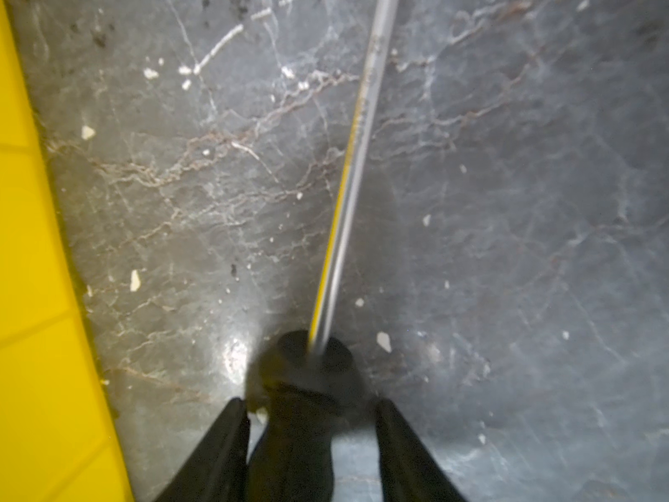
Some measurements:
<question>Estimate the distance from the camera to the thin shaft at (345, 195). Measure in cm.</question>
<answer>8.3</answer>
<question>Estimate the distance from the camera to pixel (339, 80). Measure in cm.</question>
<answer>7.7</answer>
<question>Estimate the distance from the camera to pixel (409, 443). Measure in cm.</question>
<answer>7.3</answer>
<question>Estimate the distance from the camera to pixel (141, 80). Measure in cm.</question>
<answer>7.8</answer>
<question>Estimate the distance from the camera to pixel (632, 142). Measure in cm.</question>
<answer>7.9</answer>
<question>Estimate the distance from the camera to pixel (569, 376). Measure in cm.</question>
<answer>9.3</answer>
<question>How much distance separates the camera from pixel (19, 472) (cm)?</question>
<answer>7.0</answer>
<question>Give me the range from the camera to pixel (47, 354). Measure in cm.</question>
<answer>8.0</answer>
